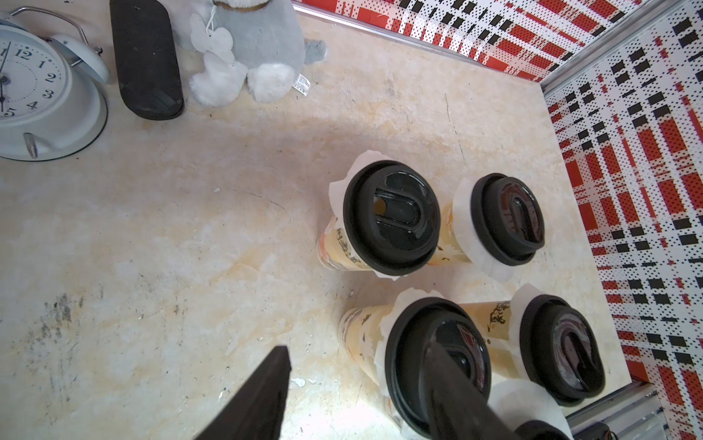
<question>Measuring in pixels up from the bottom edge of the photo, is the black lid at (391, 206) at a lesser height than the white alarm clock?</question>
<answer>Yes.</answer>
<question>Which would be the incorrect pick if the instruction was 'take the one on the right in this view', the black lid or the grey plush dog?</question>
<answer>The grey plush dog.</answer>
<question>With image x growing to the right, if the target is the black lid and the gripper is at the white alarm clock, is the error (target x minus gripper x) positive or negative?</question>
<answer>Positive.</answer>
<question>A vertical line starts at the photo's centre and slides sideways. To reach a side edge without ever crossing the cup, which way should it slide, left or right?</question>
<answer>Left.</answer>
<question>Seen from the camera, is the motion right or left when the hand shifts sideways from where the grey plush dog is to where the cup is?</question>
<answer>Right.</answer>
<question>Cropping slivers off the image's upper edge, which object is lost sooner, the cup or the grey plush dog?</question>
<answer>The grey plush dog.</answer>
